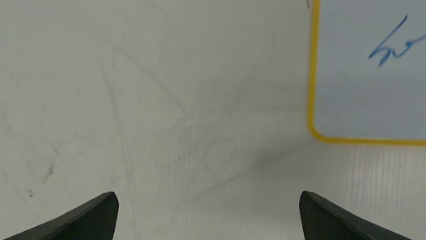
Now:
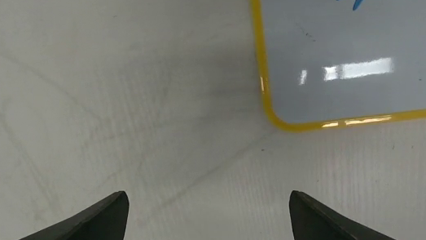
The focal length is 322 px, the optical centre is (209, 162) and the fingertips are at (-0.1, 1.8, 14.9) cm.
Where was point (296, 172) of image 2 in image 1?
[324, 173]
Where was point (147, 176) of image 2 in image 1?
[209, 161]
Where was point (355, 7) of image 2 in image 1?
[380, 65]
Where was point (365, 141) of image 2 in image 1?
[381, 157]
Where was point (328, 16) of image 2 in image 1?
[361, 68]
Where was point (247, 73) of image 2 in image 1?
[299, 98]
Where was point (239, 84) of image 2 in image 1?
[293, 105]
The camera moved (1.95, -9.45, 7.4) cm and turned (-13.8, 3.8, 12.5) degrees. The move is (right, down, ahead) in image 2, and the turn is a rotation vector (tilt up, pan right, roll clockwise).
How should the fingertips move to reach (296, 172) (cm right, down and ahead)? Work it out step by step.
Match in image 1: (324, 173)
Lens distortion: small
Corrected for the turn = (324, 173) rotated by (13.8, -3.8, -12.5) degrees = (295, 72)
Parallax in y = 72 - 172 = -100 px
Pixels from centre = 72 - 162 = -90 px
Depth = (focal length * move down - pixels from centre * move ahead) / parallax = (322 * (-9.45) - (-90) * 7.4) / (-100) = (-3042.9 - (-666)) / (-100) = -2376.9 / (-100) = 23.8 cm
Right of the camera = (x - centre x) * depth / focal length = (296 - 209) * 23.8 / 322 = 6.4 cm
Down from the camera = (y - centre y) * depth / focal length = (172 - 162) * 23.8 / 322 = 0.7 cm
Offset = (right, down, depth) - fingertips = (6.4, 0.7, 23.8) - (-0.1, 1.8, 14.9) = (6.5, -1.1, 8.9) cm
Is that point where the fingertips would close? no
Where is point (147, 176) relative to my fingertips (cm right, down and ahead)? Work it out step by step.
Match in image 1: (209, 161)
Lens distortion: small
Corrected for the turn = (209, 161) rotated by (13.8, -3.8, -12.5) degrees = (178, 85)
Parallax in y = 85 - 176 = -91 px
Pixels from centre = 85 - 162 = -77 px
Depth = (focal length * move down - pixels from centre * move ahead) / parallax = (322 * (-9.45) - (-77) * 7.4) / (-91) = (-3042.9 - (-569.8)) / (-91) = -2473.1 / (-91) = 27.2 cm
Right of the camera = (x - centre x) * depth / focal length = (147 - 209) * 27.2 / 322 = -5.2 cm
Down from the camera = (y - centre y) * depth / focal length = (176 - 162) * 27.2 / 322 = 1.2 cm
Offset = (right, down, depth) - fingertips = (-5.2, 1.2, 27.2) - (-0.1, 1.8, 14.9) = (-5.1, -0.6, 12.3) cm
Is that point where the fingertips would close? no
